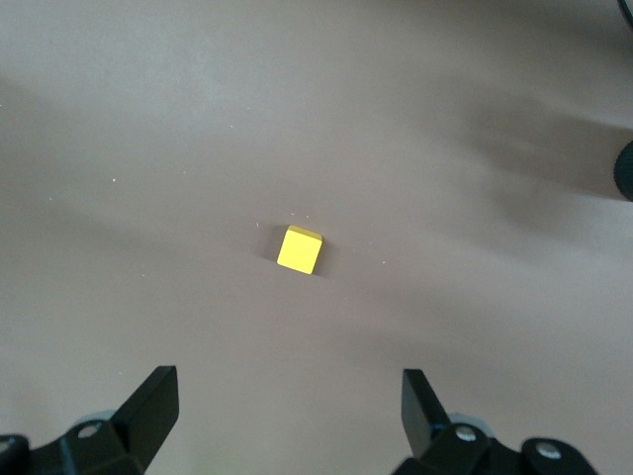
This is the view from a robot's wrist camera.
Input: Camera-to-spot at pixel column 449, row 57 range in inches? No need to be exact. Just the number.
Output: 20
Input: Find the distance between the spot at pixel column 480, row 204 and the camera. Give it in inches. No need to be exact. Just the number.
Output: 22
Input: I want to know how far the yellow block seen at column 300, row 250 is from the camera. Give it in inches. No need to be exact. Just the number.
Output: 20
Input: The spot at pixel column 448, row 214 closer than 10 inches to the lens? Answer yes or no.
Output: No
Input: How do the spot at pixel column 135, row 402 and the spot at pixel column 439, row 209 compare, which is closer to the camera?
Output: spot at pixel column 135, row 402
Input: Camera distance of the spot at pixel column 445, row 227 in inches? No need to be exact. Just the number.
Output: 22
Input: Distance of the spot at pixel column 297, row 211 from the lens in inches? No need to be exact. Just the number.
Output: 22
